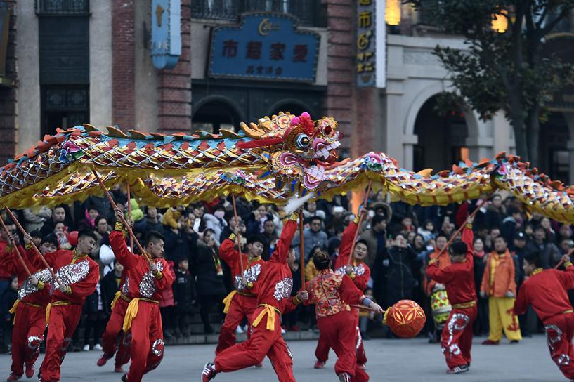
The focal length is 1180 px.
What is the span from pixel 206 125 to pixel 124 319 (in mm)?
13505

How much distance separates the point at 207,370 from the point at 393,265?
7.82 meters

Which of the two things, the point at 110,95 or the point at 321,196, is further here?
the point at 110,95

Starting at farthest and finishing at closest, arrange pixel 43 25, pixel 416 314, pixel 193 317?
pixel 43 25 > pixel 193 317 > pixel 416 314

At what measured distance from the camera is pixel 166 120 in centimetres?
2417

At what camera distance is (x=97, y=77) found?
78.0 feet

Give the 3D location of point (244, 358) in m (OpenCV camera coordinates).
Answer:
(-0.43, 1.70, 12.01)

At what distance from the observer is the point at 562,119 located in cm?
3262

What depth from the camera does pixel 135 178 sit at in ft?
44.6

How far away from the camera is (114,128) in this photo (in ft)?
40.3

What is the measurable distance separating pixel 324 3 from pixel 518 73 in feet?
17.8

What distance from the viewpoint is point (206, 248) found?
59.3ft

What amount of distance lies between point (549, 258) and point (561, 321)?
638cm

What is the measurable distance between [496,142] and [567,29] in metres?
3.81

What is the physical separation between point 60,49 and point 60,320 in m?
11.5

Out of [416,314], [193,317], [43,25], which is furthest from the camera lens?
[43,25]

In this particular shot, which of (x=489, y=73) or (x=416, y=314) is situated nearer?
(x=416, y=314)

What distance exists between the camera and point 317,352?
1495cm

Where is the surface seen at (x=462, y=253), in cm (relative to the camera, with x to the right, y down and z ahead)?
(226, 80, 1523)

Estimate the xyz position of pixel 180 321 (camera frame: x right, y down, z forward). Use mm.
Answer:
(-1647, 2034, 18347)

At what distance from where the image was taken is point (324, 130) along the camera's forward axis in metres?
12.7

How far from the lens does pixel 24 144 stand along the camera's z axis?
2332 cm
